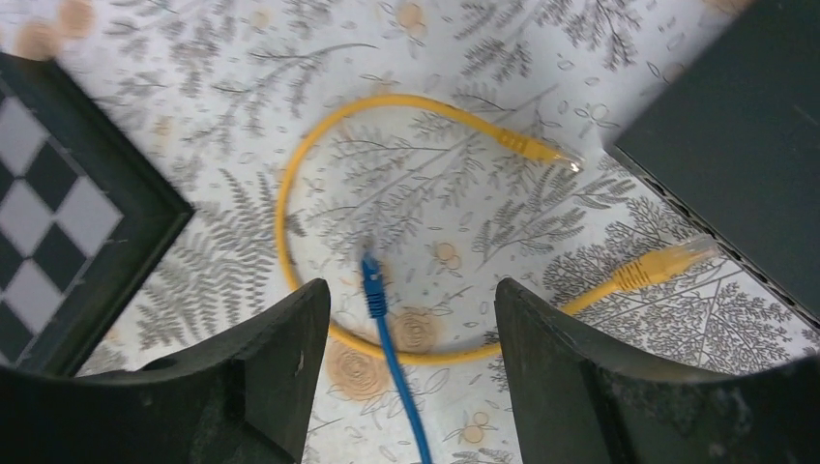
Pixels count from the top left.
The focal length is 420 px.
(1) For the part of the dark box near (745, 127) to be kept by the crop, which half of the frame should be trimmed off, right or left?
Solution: left
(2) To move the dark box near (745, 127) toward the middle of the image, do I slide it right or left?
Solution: left
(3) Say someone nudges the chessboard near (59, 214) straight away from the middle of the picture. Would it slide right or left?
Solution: left
